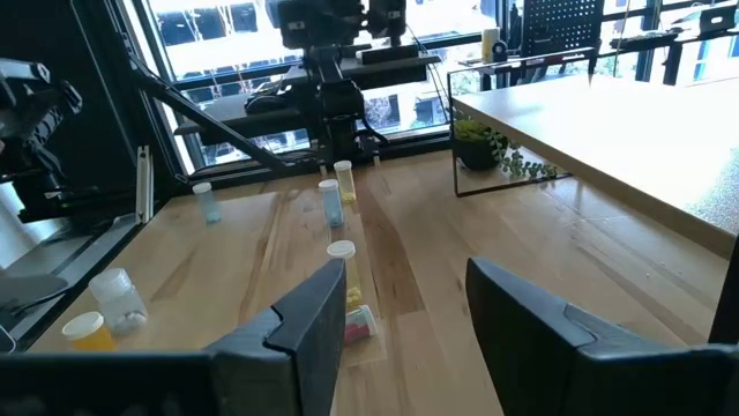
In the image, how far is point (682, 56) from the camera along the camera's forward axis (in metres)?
2.653

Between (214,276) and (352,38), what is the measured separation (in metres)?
0.364

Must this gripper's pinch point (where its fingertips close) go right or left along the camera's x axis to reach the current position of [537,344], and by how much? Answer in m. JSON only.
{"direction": "right", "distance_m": 0.019}

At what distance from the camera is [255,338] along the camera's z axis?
0.061m

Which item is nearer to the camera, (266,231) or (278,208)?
(266,231)

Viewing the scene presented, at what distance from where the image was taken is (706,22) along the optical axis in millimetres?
2426

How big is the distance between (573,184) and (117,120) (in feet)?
2.545

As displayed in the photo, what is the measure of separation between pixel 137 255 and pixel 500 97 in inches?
21.24

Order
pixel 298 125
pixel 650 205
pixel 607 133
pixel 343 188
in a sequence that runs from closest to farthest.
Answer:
1. pixel 650 205
2. pixel 607 133
3. pixel 343 188
4. pixel 298 125

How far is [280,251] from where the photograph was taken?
487 mm

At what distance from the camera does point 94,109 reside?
659mm

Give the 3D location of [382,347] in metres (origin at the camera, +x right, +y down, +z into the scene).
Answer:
(0.004, 0.118, 0.318)

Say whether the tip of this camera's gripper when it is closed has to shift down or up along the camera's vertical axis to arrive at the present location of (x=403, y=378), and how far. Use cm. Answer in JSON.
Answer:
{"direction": "down", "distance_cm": 11.3}

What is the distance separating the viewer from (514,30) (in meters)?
2.280

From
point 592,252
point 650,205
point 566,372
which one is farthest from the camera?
point 592,252

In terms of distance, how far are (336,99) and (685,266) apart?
55.9 centimetres

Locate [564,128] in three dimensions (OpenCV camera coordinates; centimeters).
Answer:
(15.6, -6.6, 31.2)

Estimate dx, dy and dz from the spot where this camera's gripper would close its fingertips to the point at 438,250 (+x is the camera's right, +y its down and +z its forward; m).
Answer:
(0.060, 0.030, 0.330)

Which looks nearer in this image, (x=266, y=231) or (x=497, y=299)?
(x=497, y=299)

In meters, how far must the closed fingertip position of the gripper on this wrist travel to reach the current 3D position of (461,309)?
0.258

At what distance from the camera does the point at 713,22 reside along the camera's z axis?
2.425 metres

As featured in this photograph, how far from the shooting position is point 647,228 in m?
0.421

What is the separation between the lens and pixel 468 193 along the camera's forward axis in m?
0.565

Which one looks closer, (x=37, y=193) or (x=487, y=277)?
(x=487, y=277)

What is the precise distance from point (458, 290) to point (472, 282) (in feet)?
0.928

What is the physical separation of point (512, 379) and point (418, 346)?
248 millimetres

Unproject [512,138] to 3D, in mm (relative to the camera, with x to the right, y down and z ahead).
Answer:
(122, -64, 340)
